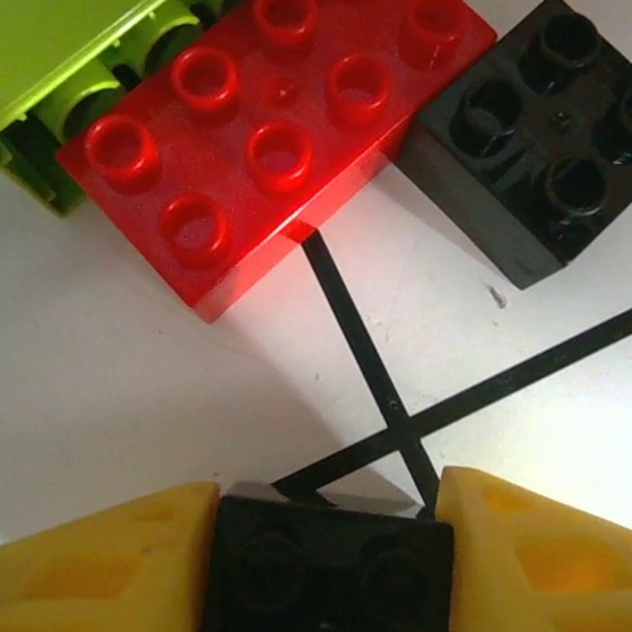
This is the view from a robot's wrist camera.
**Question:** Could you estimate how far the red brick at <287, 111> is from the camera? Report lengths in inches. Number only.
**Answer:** 3.6

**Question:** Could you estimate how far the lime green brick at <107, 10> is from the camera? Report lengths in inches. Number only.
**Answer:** 3.2

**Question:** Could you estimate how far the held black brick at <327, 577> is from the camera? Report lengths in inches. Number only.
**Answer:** 3.1

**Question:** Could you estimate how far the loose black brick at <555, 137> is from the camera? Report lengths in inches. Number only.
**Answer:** 3.6

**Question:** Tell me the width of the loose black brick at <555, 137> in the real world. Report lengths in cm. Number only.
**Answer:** 3.6

